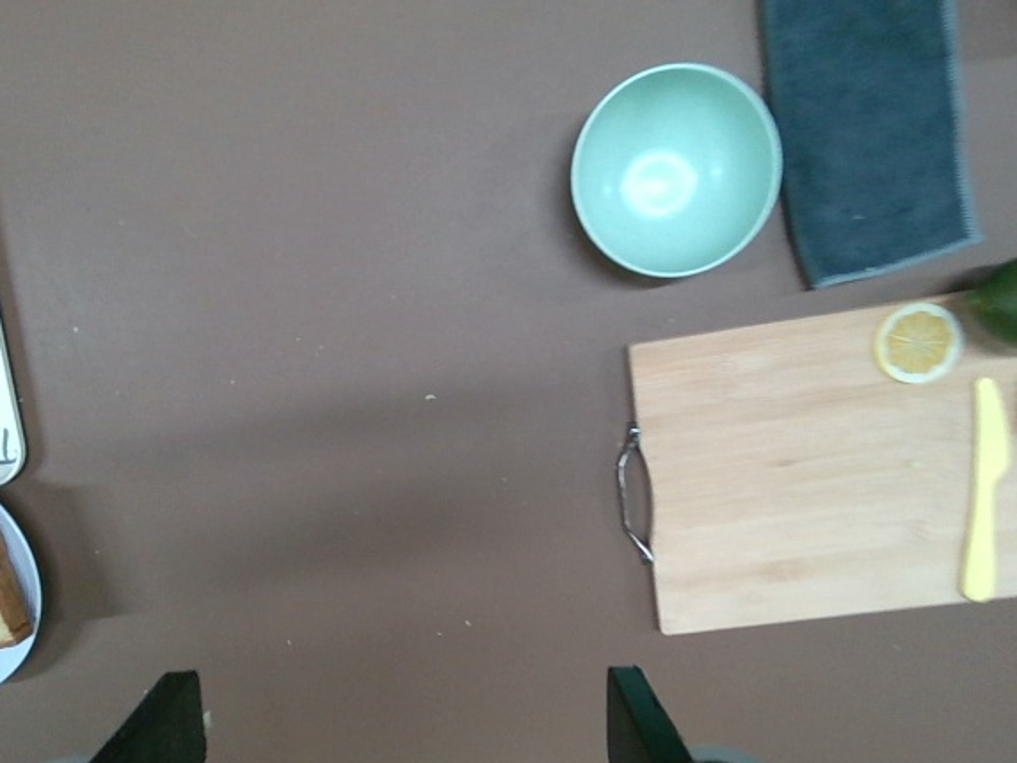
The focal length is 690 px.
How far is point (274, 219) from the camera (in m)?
0.523
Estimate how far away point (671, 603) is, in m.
0.553
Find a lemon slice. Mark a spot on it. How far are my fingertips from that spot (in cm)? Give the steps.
Where the fingertips would meet: at (406, 680), depth ≈ 16.4 cm
Lemon slice: at (920, 338), depth ≈ 49.6 cm
Forward = object depth - fingertip depth = 49.6 - 16.4 = 33.2 cm
Right of the fingertips ≈ 35.1 cm
Down from the fingertips ≈ -12.6 cm
Straight-line distance = √(forward² + right² + down²) = √(33.2² + 35.1² + (-12.6)²) = 49.9 cm
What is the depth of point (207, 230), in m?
0.528
